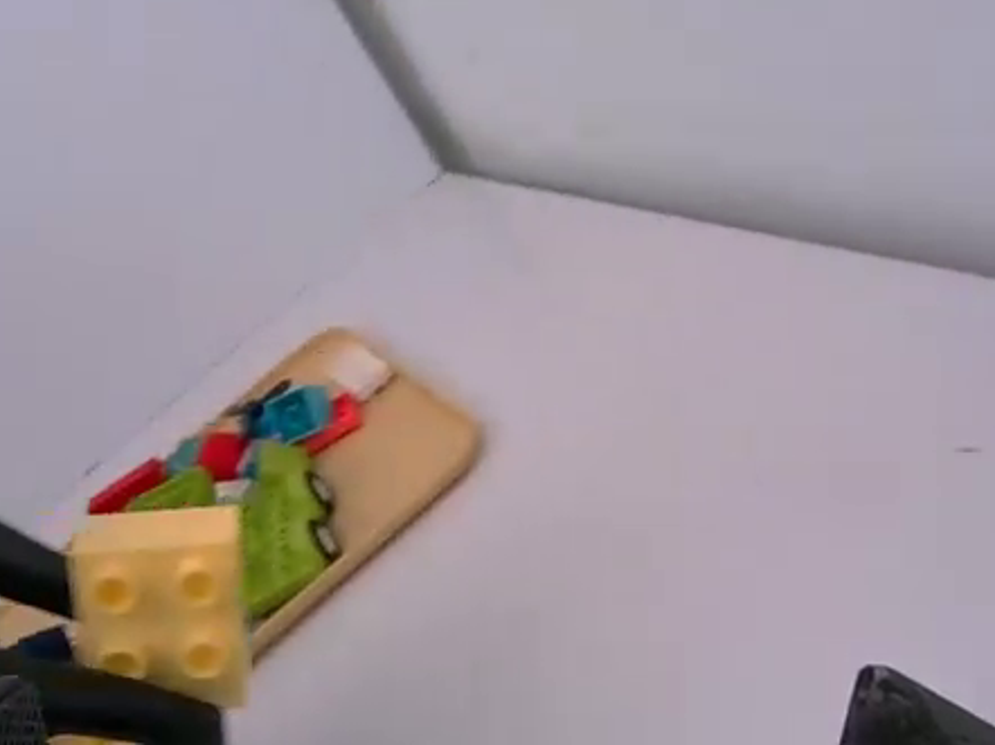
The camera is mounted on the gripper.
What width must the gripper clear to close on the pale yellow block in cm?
Roughly 3.2 cm.
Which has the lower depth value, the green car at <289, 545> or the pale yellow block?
The pale yellow block.
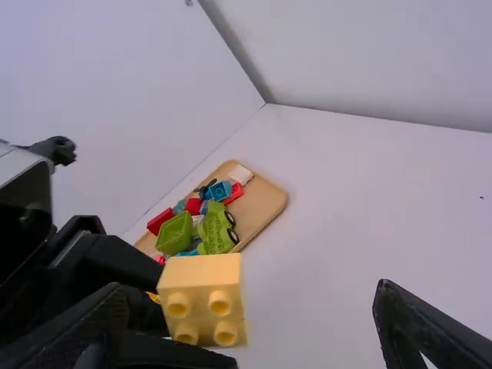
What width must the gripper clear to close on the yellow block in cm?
Roughly 3.1 cm.
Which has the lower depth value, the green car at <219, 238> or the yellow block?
The yellow block.
